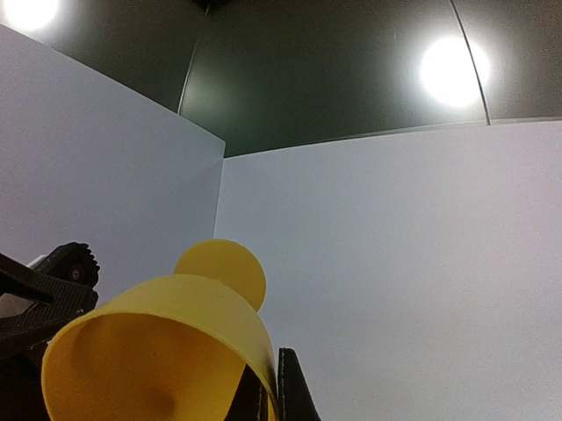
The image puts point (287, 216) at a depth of 66 centimeters.
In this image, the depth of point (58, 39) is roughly 68 centimeters.
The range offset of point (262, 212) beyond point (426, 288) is 22 centimeters.
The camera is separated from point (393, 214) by 54 centimeters.
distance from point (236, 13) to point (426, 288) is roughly 121 centimeters
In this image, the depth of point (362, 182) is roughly 59 centimeters.
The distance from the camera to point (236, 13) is 107 centimeters.
